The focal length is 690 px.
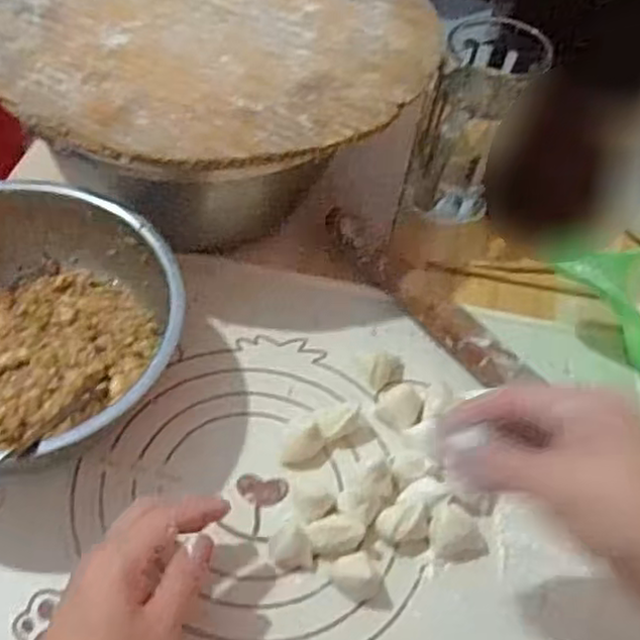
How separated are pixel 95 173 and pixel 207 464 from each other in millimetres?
231

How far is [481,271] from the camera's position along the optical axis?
0.607 m

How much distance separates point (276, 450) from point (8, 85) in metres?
0.322

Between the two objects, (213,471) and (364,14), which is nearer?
(213,471)

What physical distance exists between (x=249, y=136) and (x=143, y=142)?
0.070 metres

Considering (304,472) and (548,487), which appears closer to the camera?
(548,487)

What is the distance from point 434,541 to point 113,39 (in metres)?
0.431

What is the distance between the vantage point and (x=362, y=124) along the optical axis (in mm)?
500

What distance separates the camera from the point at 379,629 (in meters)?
0.404

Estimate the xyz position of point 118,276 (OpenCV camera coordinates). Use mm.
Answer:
(-155, -32, 517)

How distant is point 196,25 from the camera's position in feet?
1.832

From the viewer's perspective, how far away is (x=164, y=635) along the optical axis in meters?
0.316

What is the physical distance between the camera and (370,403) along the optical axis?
508mm

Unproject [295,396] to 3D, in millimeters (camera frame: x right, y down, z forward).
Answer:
(-21, 57, 501)

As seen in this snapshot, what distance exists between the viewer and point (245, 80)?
1.695ft

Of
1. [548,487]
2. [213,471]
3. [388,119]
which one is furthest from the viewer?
[388,119]

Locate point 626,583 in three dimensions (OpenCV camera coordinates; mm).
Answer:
(125, 112, 304)

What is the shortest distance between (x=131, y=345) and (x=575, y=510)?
305 millimetres

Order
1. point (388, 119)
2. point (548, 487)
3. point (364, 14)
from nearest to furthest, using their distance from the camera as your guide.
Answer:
point (548, 487), point (388, 119), point (364, 14)

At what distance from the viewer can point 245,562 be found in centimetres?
41.4

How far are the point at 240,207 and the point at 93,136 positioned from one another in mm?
124

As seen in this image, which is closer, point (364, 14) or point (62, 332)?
point (62, 332)

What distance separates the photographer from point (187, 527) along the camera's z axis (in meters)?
0.356
